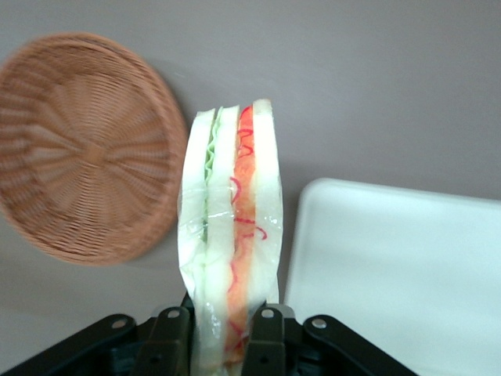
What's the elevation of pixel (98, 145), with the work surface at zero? 1.6 cm.
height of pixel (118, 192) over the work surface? 1.6 cm.
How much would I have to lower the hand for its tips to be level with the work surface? 25.8 cm.
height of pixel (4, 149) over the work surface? 3.4 cm.
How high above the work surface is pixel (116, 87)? 1.8 cm.
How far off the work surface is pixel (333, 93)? 0.0 cm.
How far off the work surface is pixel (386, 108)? 0.0 cm.
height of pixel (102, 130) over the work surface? 1.6 cm.
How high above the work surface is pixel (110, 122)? 1.7 cm.
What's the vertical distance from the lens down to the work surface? 40.7 cm.
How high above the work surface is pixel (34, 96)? 2.3 cm.
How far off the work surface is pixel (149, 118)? 1.7 cm.
